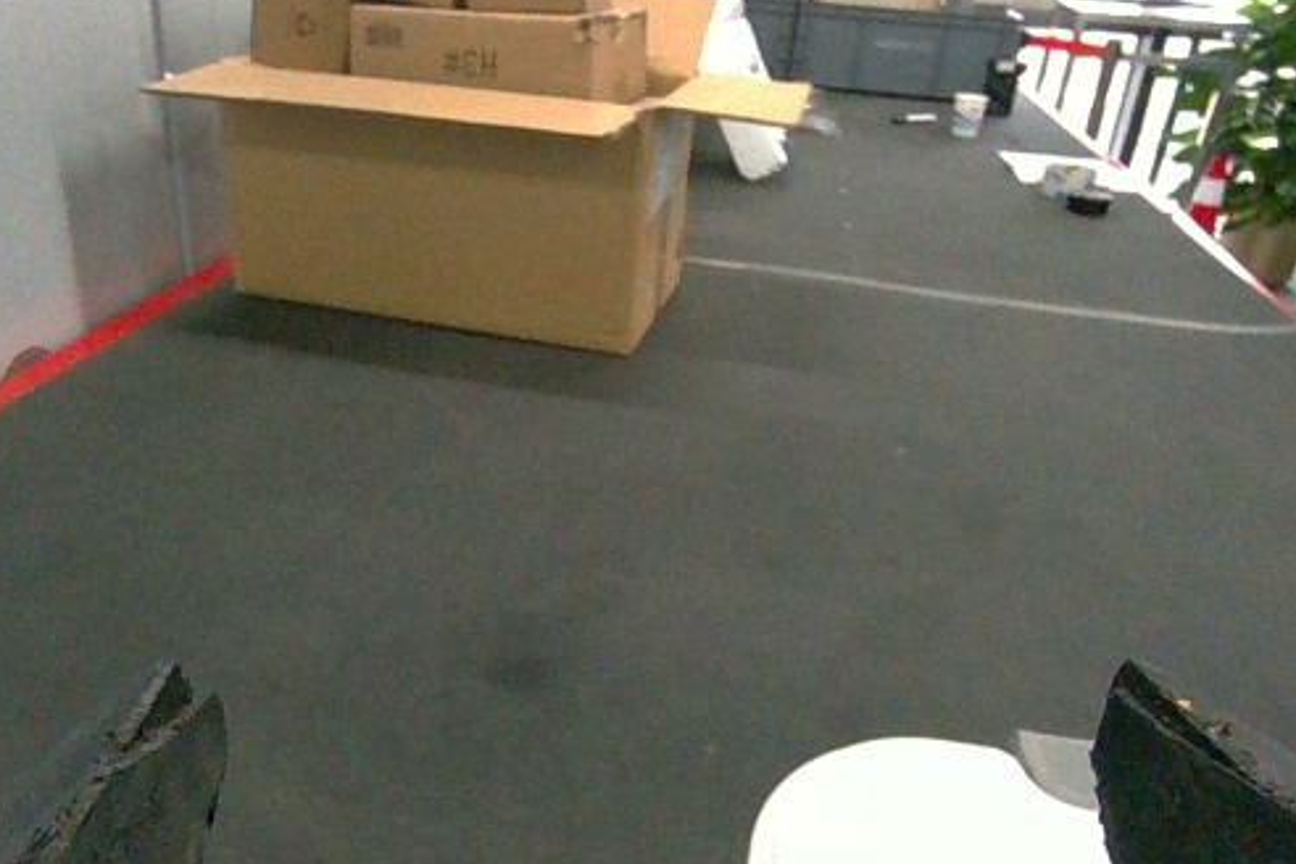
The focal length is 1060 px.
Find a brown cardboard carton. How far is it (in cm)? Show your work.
Location: (572, 56)
Edge pixels: (498, 88), (500, 14)
Size in the image = sqrt((500 - 498)^2 + (88 - 14)^2) = 74 px
Real size: about 6.8 cm
Distance from the camera = focal length * real size / size in the image = 1060 * 6.8 / 74 = 97.4 cm
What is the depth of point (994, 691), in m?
0.653
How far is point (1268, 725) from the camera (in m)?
0.641
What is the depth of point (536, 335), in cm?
111.3
